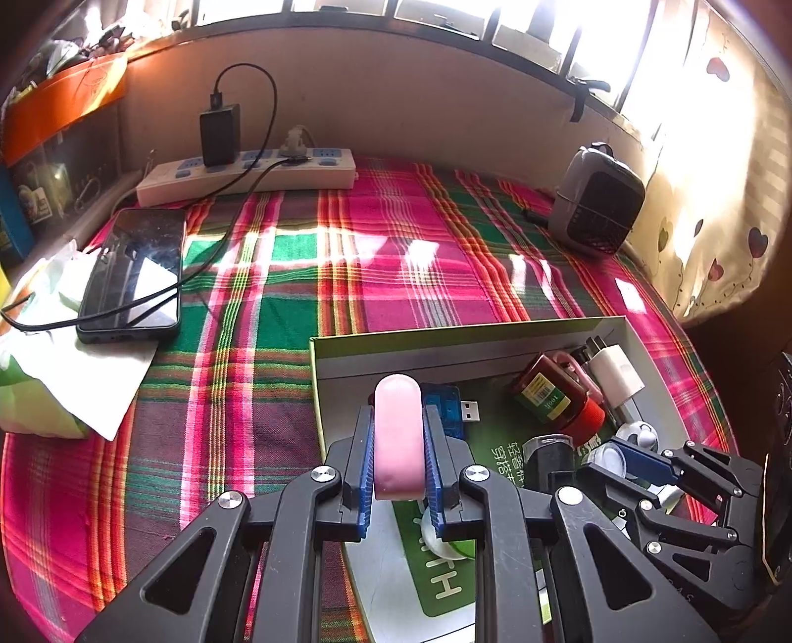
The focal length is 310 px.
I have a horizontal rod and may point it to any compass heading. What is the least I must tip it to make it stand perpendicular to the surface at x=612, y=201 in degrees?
6 deg
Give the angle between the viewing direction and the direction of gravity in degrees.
43 deg
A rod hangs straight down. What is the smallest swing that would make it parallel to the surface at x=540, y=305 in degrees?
90 deg
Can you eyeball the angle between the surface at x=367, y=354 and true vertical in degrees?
5 deg
